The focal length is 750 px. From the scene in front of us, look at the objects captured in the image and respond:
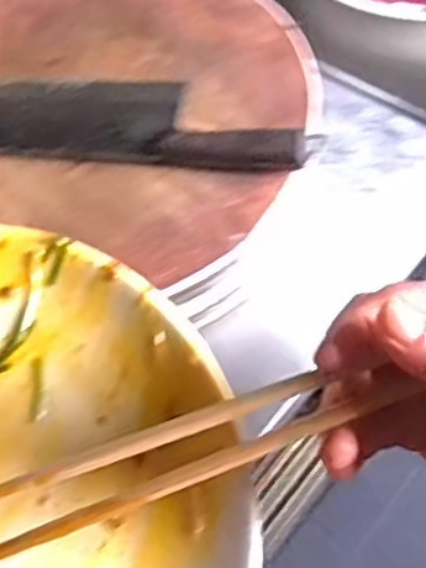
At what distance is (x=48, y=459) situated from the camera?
14.39 inches

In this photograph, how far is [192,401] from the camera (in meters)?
0.37

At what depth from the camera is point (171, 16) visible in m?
0.72

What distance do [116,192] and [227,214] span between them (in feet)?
0.32

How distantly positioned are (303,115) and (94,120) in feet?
0.61

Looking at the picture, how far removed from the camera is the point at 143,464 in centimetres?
36.4

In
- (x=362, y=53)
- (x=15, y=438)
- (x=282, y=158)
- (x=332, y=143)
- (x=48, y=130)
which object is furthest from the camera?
(x=362, y=53)

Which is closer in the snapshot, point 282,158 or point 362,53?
point 282,158

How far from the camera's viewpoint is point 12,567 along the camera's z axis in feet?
1.13

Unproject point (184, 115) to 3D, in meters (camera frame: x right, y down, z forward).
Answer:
(-0.025, -0.147, 0.645)

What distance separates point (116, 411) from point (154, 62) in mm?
411

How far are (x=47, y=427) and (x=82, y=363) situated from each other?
0.04m

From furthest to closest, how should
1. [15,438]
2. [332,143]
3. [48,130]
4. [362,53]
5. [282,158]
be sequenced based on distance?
[362,53] → [332,143] → [48,130] → [282,158] → [15,438]

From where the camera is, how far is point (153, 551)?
346mm

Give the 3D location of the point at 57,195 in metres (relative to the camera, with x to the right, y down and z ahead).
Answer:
(-0.132, -0.075, 0.626)

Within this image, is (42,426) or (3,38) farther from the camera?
(3,38)

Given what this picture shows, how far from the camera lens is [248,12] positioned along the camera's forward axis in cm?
71.7

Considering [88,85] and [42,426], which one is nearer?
[42,426]

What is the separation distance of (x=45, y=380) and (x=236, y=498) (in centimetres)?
11.2

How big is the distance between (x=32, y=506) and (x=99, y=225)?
295mm

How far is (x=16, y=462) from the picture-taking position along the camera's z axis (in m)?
0.36

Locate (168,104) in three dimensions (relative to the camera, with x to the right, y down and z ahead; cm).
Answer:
(-3.9, -15.8, 65.0)

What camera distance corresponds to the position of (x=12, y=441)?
0.37 metres
